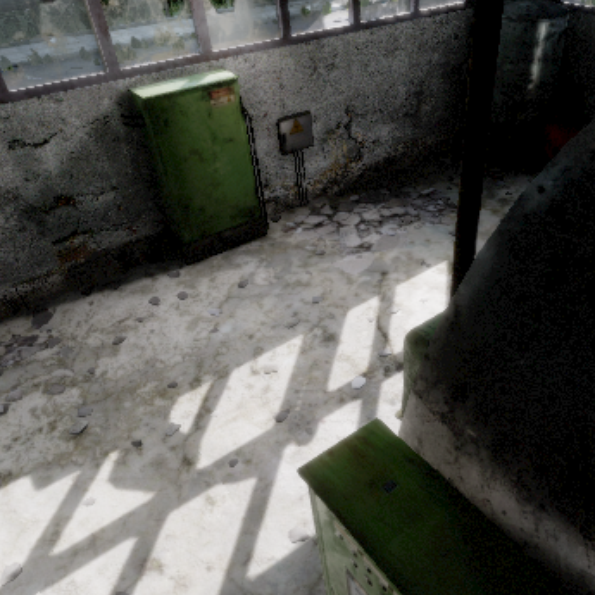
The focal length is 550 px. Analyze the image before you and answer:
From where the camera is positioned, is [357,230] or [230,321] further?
[357,230]

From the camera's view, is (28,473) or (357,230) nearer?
(28,473)

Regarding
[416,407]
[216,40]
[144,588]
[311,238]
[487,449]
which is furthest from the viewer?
[216,40]

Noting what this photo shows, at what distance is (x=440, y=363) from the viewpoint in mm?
2675

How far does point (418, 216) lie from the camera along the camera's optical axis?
9406mm

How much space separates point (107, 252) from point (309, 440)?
453 centimetres

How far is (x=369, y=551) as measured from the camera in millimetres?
2237

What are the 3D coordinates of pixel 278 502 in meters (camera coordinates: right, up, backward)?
(-0.16, -1.98, -5.27)

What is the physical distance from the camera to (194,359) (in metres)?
7.08

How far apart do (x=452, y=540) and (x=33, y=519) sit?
15.2ft

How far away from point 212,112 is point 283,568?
19.5 ft

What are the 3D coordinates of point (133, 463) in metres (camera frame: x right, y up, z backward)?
(-1.64, -1.72, -5.89)

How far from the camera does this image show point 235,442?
5.94 metres

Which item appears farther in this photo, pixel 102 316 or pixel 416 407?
pixel 102 316

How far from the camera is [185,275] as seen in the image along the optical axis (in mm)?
8642

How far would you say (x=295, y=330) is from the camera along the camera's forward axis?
24.0 feet

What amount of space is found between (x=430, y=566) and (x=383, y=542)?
0.22 metres

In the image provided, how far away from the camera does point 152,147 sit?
7.97 m

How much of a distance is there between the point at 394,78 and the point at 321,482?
29.4ft

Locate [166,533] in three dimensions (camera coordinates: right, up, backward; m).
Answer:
(-1.17, -2.18, -5.18)

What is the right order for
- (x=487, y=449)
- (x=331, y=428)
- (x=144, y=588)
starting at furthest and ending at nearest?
(x=331, y=428), (x=144, y=588), (x=487, y=449)

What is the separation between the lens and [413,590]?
6.81 feet

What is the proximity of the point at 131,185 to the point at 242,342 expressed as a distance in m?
2.90
